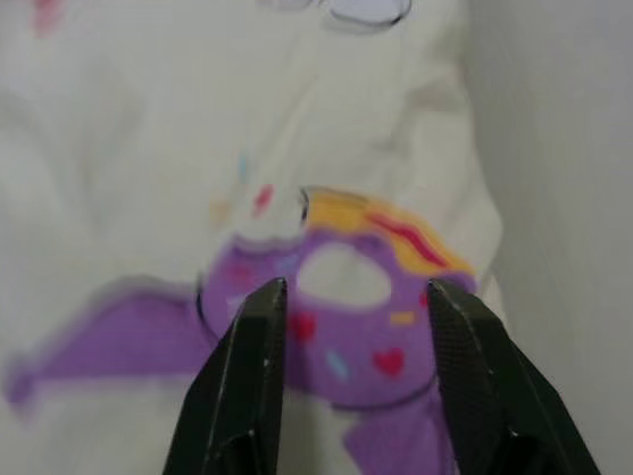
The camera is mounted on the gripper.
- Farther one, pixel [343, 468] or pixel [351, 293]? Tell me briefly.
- The more distant is pixel [351, 293].
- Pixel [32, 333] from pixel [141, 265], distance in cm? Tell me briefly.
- Approximately 3.3 centimeters.
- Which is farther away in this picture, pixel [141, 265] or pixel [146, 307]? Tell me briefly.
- Pixel [141, 265], I'd say.
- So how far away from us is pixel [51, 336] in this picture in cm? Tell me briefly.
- That's 12.0 centimeters.
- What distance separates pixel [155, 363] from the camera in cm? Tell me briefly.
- That's 11.5 centimeters.
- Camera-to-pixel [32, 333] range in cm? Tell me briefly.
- Around 12.3 centimeters.
